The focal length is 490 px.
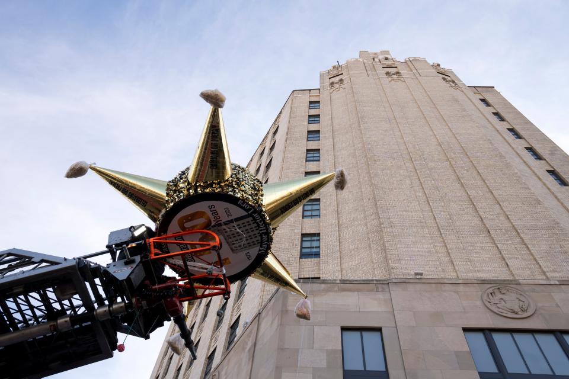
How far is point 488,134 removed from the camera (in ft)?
115

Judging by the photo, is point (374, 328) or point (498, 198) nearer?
point (374, 328)

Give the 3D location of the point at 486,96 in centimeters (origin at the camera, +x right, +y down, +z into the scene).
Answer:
(2120, -978, 5081)

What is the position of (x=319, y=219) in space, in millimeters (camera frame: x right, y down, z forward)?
(2030, 1757, 27922)

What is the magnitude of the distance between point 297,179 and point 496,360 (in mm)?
9324

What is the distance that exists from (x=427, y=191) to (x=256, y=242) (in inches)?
662

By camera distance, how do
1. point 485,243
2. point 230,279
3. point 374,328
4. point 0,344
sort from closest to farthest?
point 0,344 → point 230,279 → point 374,328 → point 485,243

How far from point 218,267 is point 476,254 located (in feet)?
48.1

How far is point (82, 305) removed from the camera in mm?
12078

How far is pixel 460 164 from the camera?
30.8 meters

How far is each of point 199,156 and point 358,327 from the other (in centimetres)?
960

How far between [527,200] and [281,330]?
53.8 ft

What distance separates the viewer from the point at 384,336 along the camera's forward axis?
58.5ft

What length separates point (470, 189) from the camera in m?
28.0

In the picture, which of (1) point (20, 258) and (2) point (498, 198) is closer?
(1) point (20, 258)

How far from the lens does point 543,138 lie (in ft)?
131

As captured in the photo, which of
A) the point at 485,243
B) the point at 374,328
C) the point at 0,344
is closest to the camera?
the point at 0,344

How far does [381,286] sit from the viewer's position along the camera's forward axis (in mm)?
19844

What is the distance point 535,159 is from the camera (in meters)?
36.8

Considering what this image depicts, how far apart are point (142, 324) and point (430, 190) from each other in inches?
783

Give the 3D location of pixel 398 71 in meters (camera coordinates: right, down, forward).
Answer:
(11.57, -12.06, 49.47)

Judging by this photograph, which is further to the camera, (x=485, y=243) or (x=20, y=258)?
(x=485, y=243)

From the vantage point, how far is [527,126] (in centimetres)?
4259
